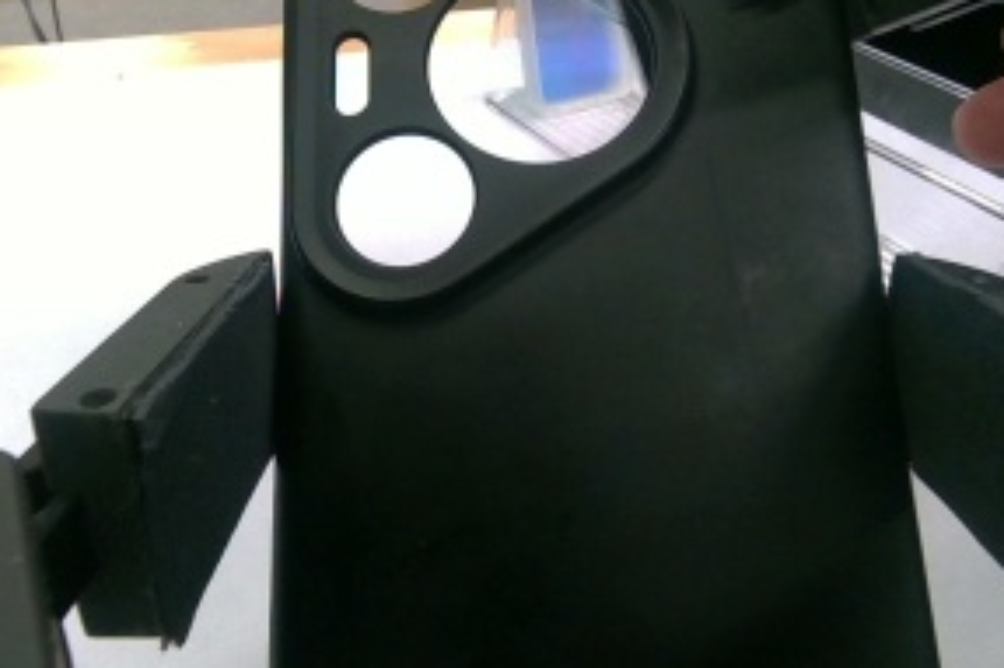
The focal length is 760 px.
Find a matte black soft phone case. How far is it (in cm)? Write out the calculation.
Pixel: (596, 522)
Edge pixels: (285, 288), (879, 288)
Size in pixels = 879 - 285 = 594 px
Real size ≈ 7.5 cm
Distance from the camera = focal length * real size / size in pixels = 760 * 7.5 / 594 = 9.6 cm
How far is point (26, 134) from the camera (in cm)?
30.9
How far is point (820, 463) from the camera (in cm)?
9.0
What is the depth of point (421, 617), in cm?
8.9
